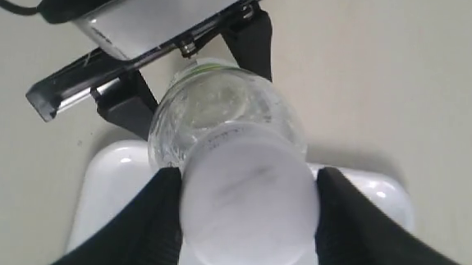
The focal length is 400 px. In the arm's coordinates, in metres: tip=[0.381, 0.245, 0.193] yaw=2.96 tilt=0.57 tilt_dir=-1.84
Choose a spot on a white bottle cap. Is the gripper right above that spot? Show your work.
White bottle cap: at (248, 209)
Spot straight below the gripper: (225, 182)
Gap right in the image ≈ -0.003 m
Gap up in the image ≈ -0.001 m
Image right, in the arm's axes = (cos(yaw), sin(yaw)) = (cos(2.96), sin(2.96)) = (-0.984, 0.181)
Image up, in the arm's axes = (-sin(yaw), cos(yaw)) = (-0.181, -0.984)
Move = gap right × image right + gap up × image up = -0.003 × (-0.984, 0.181) + (-0.001) × (-0.181, -0.984) = (0.003, 0.000) m
New position = tip + move = (0.381, 0.245) + (0.003, 0.000) = (0.384, 0.245) m
Distance to move = √(0.003² + 0.000²) = 0.003 m
Lined up (within 0.02 m)? 0.003 < 0.02, so yes
